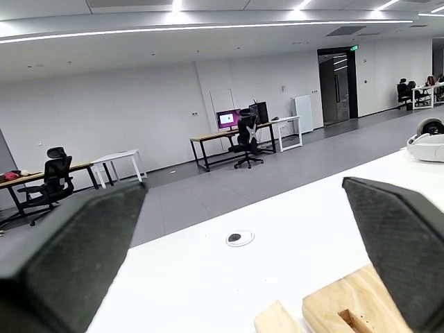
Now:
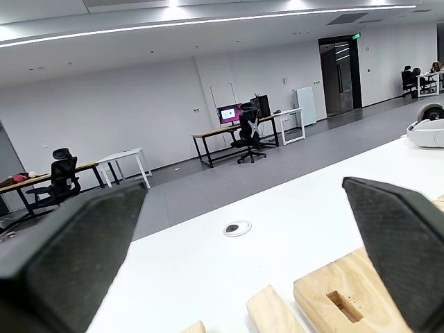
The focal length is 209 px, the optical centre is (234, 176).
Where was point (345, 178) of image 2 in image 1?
on the gripper
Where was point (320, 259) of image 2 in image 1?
[327, 274]
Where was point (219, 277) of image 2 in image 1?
[223, 290]
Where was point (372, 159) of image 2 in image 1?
[372, 170]
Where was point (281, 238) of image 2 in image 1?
[285, 250]
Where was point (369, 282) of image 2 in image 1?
[380, 300]
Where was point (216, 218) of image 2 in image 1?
[217, 226]
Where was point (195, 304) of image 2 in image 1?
[198, 319]
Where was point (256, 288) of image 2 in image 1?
[262, 303]
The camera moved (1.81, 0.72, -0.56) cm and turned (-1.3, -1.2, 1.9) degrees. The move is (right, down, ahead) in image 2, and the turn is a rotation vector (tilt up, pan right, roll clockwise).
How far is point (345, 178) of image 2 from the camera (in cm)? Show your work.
Match in image 1: it moves with the camera, so can't triangulate
Estimated depth ≈ 9.1 cm
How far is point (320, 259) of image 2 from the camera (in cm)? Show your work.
Match in image 1: (327, 274)
Lens distortion: small
Corrected for the turn = (327, 274) rotated by (1.3, 1.2, -1.9) degrees = (334, 266)
Disparity in x = 334 - 320 = 14 px
Pixels from centre = 334 - 234 = 100 px
Depth = (focal length × move right - pixels from centre × move ahead) / disparity = (209 × 1.81 - 100 × (-0.56)) / 14 = (378.29 - (-56)) / 14 = 434.29 / 14 = 31.0 cm
